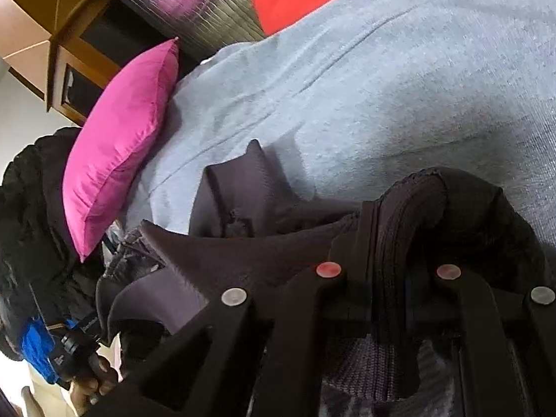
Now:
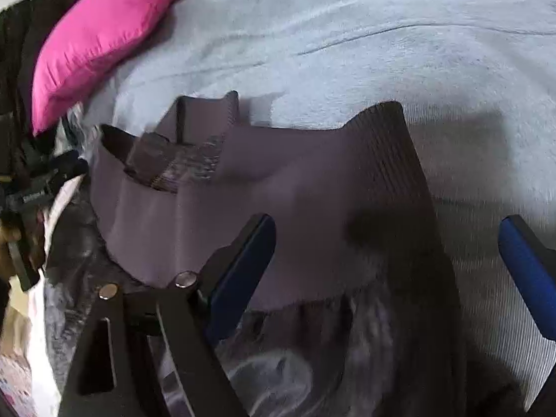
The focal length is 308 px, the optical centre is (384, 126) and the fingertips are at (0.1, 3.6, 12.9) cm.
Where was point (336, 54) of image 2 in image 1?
[332, 75]
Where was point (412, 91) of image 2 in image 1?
[406, 71]
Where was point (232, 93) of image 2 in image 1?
[253, 142]
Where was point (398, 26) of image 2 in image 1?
[373, 29]
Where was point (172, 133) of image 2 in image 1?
[212, 202]
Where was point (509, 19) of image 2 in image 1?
out of view
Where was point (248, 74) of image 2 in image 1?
[262, 127]
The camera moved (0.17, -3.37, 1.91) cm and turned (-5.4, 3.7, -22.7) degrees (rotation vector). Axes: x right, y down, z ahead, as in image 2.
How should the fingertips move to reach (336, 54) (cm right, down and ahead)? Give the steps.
In image 1: (332, 75)
Lens distortion: small
Corrected for the turn = (332, 75) rotated by (5.4, -3.7, 22.7) degrees = (341, 24)
Disparity in y = 24 - 54 = -30 px
Pixels from centre = 24 - 126 = -102 px
Depth = (focal length * move down - pixels from centre * move ahead) / disparity = (308 * (-3.37) - (-102) * 1.91) / (-30) = (-1037.96 - (-194.82)) / (-30) = -843.14 / (-30) = 28.1 cm
Right of the camera: about -4.5 cm
Down from the camera: about -6.8 cm
From the fingertips = (right, down, depth) - fingertips = (-4.5, -6.8, 28.1) - (0.1, 3.6, 12.9) = (-4.6, -10.4, 15.2) cm
Would closing now pinch that exact spot? no
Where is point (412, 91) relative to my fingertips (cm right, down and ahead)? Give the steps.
In image 1: (406, 71)
Lens distortion: small
Corrected for the turn = (406, 71) rotated by (5.4, -3.7, 22.7) degrees = (412, 51)
Disparity in y = 51 - 91 = -40 px
Pixels from centre = 51 - 126 = -75 px
Depth = (focal length * move down - pixels from centre * move ahead) / disparity = (308 * (-3.37) - (-75) * 1.91) / (-40) = (-1037.96 - (-143.25)) / (-40) = -894.71 / (-40) = 22.4 cm
Right of the camera = (x - centre x) * depth / focal length = (412 - 384) * 22.4 / 308 = 2.0 cm
Down from the camera = (y - centre y) * depth / focal length = (91 - 126) * 22.4 / 308 = -2.5 cm
From the fingertips = (right, down, depth) - fingertips = (2.0, -2.5, 22.4) - (0.1, 3.6, 12.9) = (1.9, -6.1, 9.5) cm
Would closing now pinch that exact spot? no
